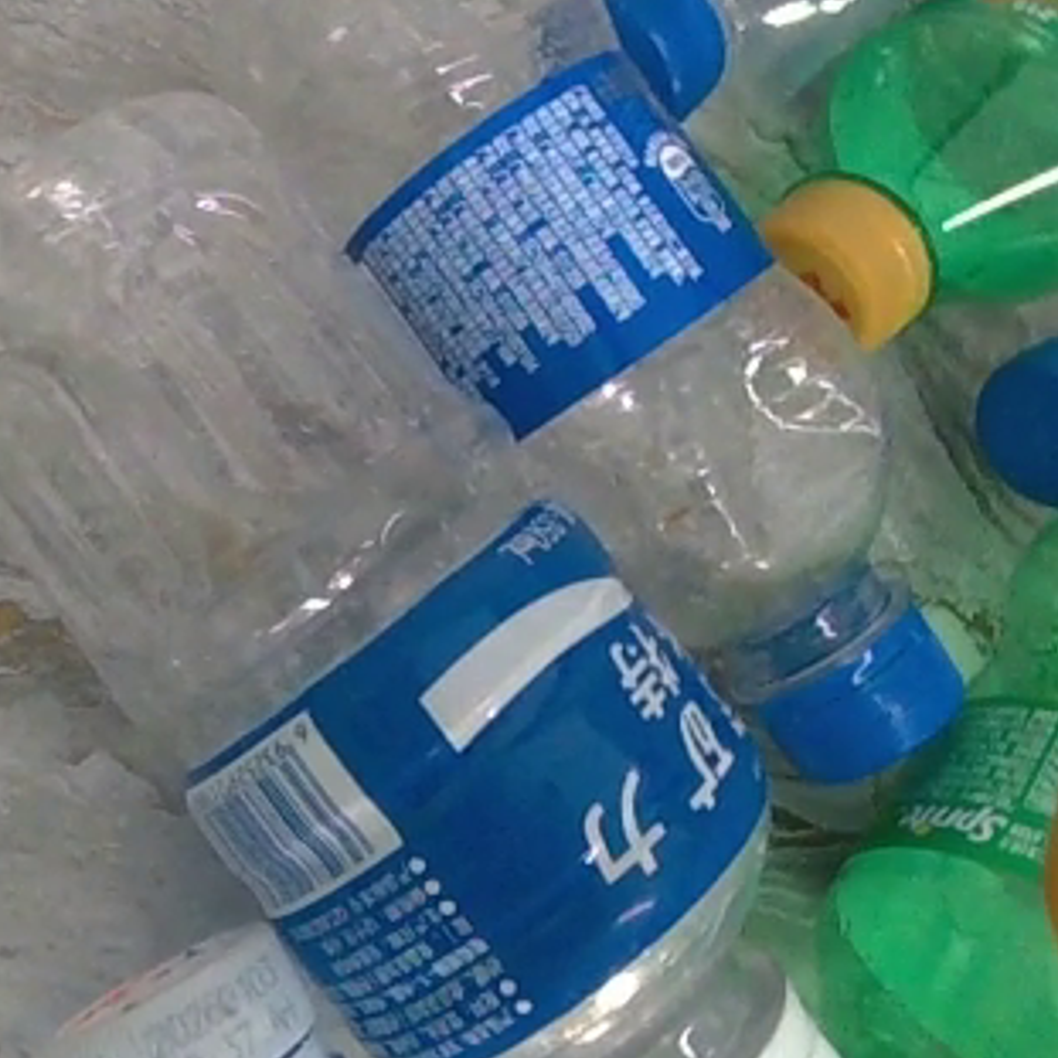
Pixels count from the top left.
Which is smaller in the real world: the blue label at (477, 821) or the barcode at (287, 814)?
Answer:
the barcode
Tell me whether the blue label at (477, 821) has to head closer to the camera or farther from the camera to reach the green bottle at (1005, 130).
Answer:
farther
From the camera's view, to reach the green bottle at (1005, 130), which way must the barcode at (287, 814) travel horizontally?
Answer:
right
Horizontal direction for moving the barcode at (287, 814) to the blue label at (477, 821)? (left/right)
Answer:
right
Vertically in the image, from the blue label at (477, 821) to the green bottle at (1005, 130): up or down?
Answer:
up
To reach where the green bottle at (1005, 130) sits, must the barcode at (287, 814) move closer to the camera or farther from the camera?
Answer:
farther
